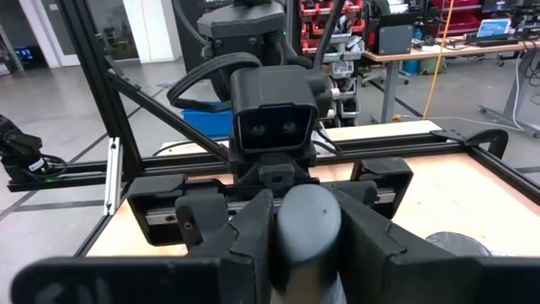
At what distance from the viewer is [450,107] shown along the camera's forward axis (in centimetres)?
294.4

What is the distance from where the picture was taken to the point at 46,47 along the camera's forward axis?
5.198 meters

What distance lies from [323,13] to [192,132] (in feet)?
5.726

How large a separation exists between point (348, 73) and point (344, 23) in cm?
34.5

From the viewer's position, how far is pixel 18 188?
0.582m

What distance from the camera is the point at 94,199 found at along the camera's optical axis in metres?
1.951

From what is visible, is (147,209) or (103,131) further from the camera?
(103,131)

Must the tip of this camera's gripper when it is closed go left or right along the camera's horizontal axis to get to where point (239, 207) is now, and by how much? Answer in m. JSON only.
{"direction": "left", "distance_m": 0.031}

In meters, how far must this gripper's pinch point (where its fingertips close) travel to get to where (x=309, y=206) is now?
0.030

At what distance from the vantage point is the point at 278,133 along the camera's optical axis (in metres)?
0.168

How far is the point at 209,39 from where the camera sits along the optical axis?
201mm

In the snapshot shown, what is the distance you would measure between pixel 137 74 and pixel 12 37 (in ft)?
8.249

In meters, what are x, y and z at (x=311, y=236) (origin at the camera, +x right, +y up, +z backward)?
(0.011, -0.023, -0.074)

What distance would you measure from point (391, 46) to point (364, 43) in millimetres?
198

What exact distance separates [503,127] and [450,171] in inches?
103.73

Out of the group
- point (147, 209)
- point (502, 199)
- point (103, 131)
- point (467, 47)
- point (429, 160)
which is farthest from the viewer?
point (103, 131)

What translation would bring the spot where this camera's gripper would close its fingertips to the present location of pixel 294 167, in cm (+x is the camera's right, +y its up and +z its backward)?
(0.5, 0.9, -7.0)

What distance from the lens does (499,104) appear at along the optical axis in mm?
2893

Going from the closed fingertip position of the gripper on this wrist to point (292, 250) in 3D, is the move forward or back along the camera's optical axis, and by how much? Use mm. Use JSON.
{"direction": "back", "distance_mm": 36}

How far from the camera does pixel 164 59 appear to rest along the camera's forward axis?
204.90 inches

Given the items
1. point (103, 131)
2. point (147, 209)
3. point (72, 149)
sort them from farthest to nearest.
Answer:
1. point (103, 131)
2. point (72, 149)
3. point (147, 209)

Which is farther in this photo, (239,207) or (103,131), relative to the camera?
(103,131)

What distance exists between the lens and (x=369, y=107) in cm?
304.1

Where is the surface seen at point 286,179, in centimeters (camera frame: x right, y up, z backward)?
(1.0, -1.7, -17.7)

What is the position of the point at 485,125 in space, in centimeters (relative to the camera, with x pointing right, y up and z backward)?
(198.5, 25.7, -249.7)

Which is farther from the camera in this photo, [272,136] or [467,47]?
[467,47]

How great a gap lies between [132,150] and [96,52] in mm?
194
